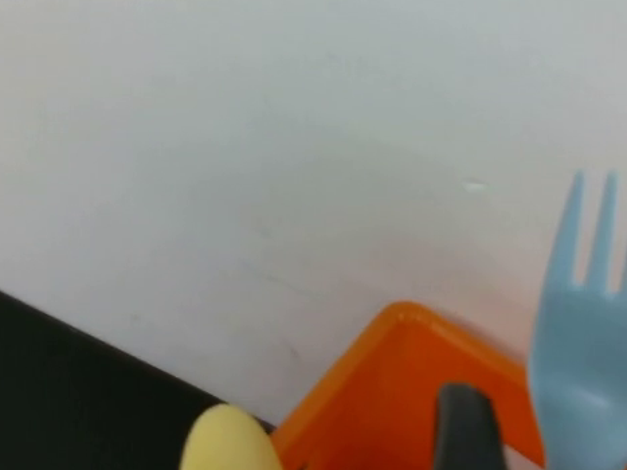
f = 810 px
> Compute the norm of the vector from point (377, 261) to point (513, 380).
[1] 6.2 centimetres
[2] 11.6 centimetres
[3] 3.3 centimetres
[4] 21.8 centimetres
[1] 6.2 centimetres
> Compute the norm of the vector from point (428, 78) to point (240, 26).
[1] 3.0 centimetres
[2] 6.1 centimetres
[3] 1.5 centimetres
[2] 6.1 centimetres
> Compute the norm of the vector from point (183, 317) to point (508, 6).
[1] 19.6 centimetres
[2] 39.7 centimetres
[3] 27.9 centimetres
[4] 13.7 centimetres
[1] 19.6 centimetres
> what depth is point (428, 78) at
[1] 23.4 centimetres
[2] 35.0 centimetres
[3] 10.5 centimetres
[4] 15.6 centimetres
[1] 23.4 centimetres
